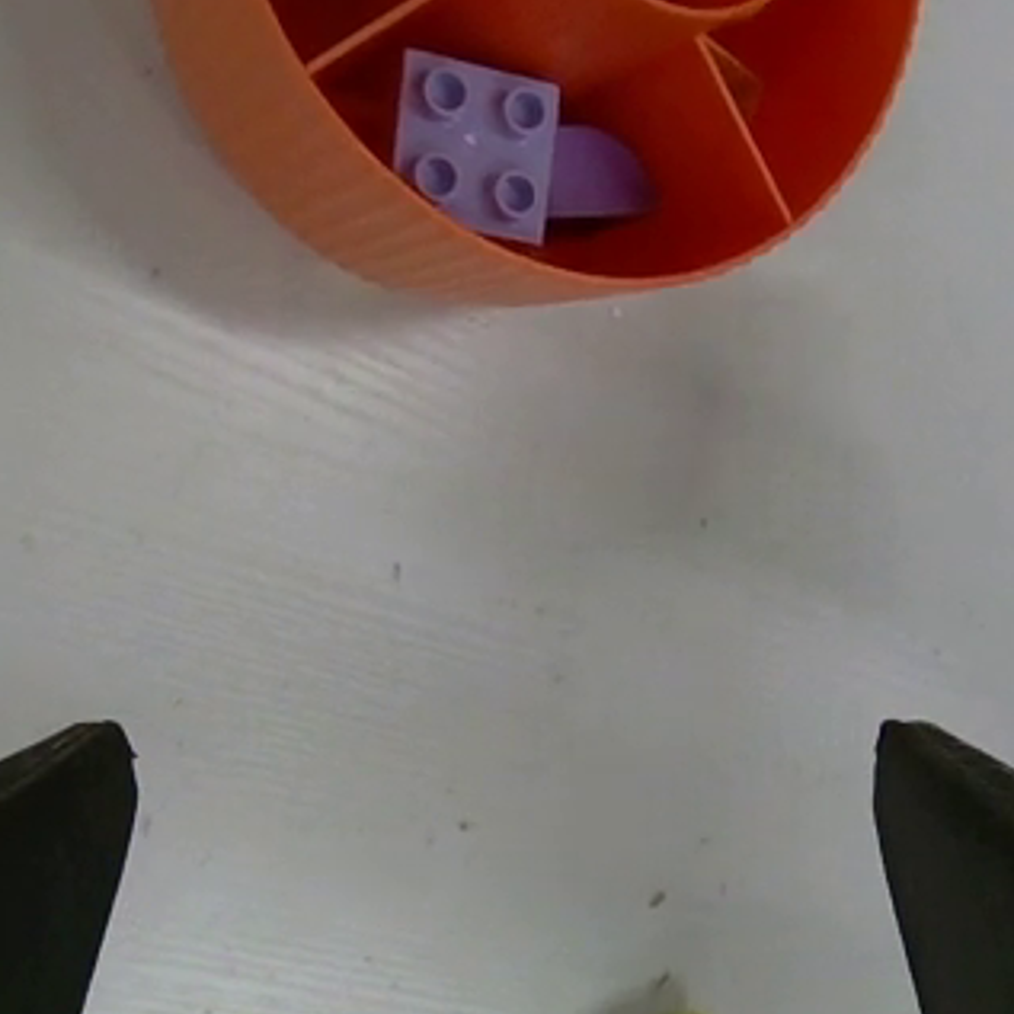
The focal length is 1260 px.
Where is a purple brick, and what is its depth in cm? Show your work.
Pixel: (481, 142)
Edge pixels: (399, 137), (551, 157)
Apparent size = √((551 − 399)² + (157 − 137)²) = 153 px
Physical size ≈ 3.0 cm
Distance from the camera = focal length × physical size ÷ apparent size = 1260 × 3.0 ÷ 153 = 24.7 cm
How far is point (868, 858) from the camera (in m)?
0.415
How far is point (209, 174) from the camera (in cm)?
29.2
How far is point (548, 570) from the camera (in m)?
0.346
